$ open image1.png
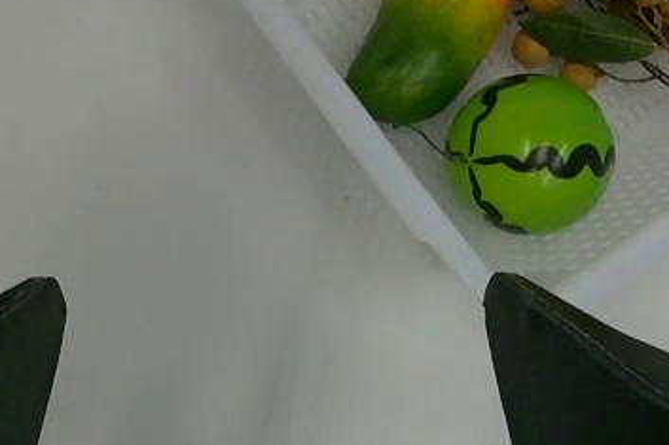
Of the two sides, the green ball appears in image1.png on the right.
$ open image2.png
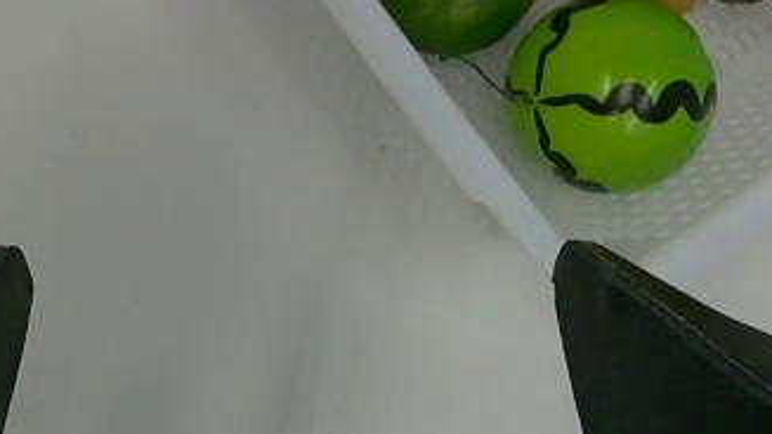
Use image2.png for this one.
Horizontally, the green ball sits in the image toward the right.
